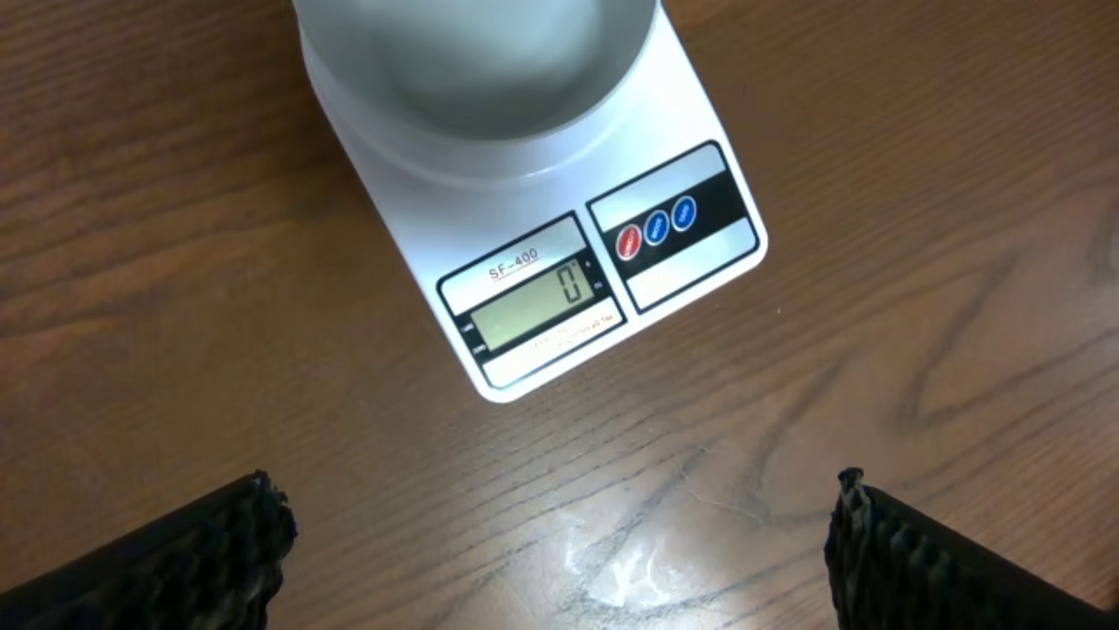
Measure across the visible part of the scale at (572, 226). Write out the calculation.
True span ≈ 15.1 cm
Edges: (380, 215), (684, 52)
Apparent span = √((684 - 380)² + (215 - 52)²) = 345 px
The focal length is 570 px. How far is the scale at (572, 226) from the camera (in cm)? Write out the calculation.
Depth = focal length × true span / apparent span = 570 × 15.1 / 345 = 24.9 cm
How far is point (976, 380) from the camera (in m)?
0.298
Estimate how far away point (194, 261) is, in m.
0.245
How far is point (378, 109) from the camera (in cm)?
18.4
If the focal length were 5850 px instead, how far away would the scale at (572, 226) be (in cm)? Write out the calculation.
Depth = focal length × true span / apparent span = 5850 × 15.1 / 345 = 256.0 cm
